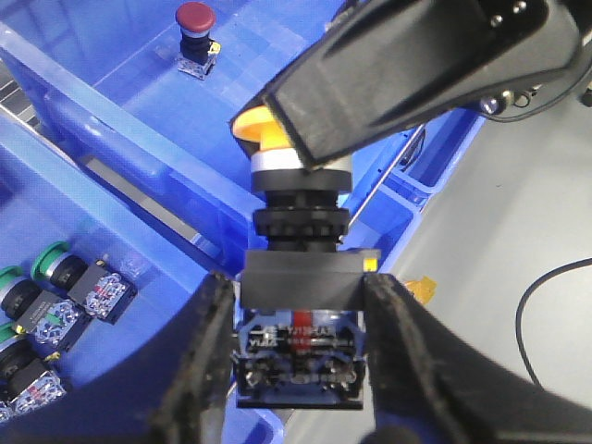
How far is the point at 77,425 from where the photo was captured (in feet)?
0.178

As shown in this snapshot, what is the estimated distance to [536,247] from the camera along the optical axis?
1395 mm

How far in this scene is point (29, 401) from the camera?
1.085ft

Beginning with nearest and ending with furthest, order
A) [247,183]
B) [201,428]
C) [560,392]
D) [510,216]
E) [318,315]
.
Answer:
[201,428]
[318,315]
[247,183]
[560,392]
[510,216]

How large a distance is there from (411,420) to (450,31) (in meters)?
0.102

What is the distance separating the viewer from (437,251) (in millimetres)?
1385

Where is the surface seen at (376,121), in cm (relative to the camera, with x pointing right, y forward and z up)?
(2.2, 12.2, 2.2)

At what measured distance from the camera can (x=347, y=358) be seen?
0.377ft

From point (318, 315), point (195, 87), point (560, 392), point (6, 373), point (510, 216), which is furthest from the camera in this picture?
point (510, 216)

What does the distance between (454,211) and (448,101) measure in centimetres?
141.7

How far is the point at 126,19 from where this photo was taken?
1.640 feet

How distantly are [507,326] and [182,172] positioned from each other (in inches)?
48.84

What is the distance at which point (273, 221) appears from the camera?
0.395 ft

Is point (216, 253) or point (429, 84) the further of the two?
point (216, 253)

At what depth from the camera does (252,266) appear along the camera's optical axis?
0.115 m

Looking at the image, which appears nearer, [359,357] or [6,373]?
[359,357]

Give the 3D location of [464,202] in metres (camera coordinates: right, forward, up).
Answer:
(0.541, 1.474, 0.003)

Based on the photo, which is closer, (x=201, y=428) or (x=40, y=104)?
(x=201, y=428)

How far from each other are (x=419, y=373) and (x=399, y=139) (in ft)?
1.362

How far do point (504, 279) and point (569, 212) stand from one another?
1.107 feet

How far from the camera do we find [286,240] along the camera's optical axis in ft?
0.397

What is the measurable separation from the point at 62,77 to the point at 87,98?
24 mm

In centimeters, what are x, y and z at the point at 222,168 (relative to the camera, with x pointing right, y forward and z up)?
(-8.0, 49.2, 3.7)
